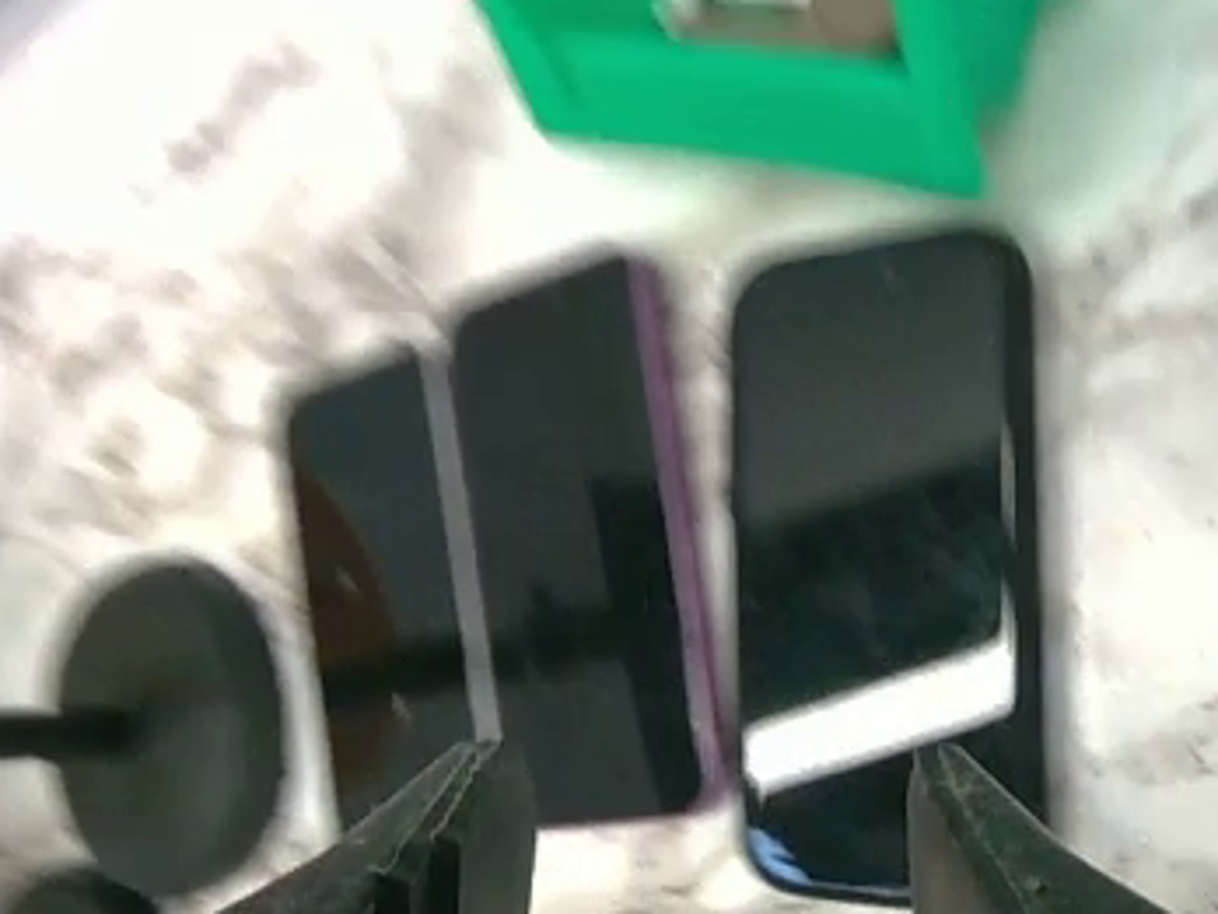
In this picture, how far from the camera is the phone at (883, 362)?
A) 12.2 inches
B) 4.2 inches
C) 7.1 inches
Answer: A)
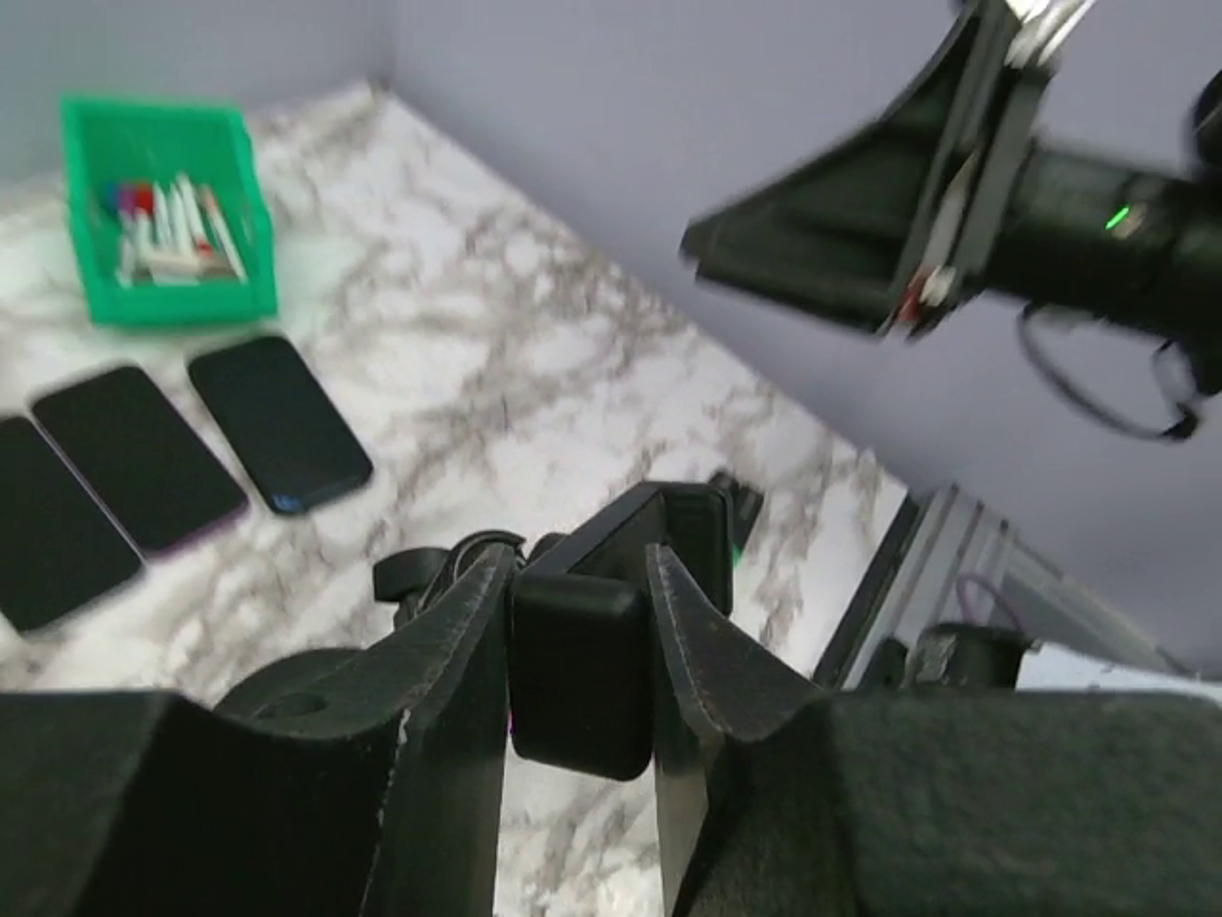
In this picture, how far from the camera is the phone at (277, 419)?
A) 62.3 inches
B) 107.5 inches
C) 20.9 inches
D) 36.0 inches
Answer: C)
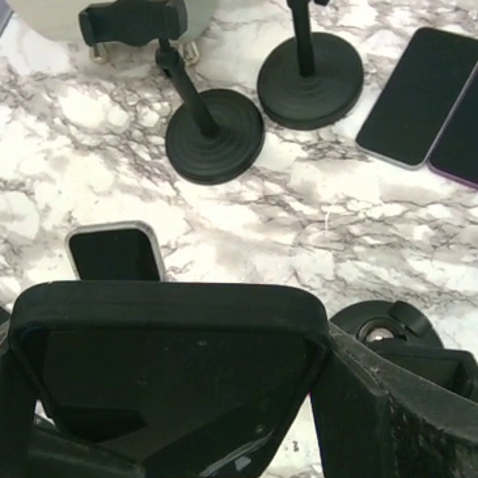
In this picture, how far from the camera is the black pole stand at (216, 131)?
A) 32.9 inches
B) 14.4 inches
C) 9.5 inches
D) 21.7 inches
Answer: D)
